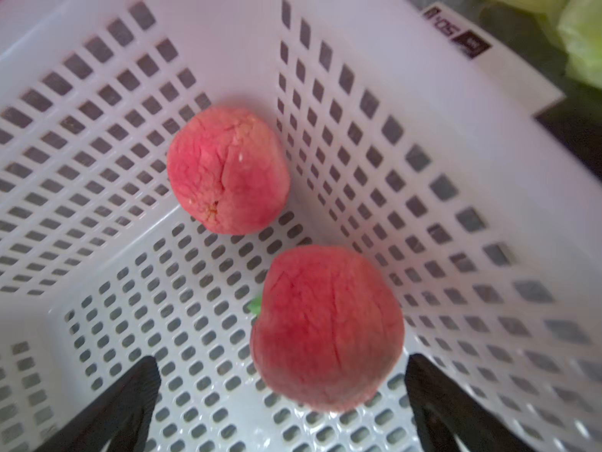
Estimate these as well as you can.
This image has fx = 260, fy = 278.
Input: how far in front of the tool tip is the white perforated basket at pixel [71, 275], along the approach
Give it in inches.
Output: 3.1 in
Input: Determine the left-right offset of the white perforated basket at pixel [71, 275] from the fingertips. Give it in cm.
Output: 14.2 cm left
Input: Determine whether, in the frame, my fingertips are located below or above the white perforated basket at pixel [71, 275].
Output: below
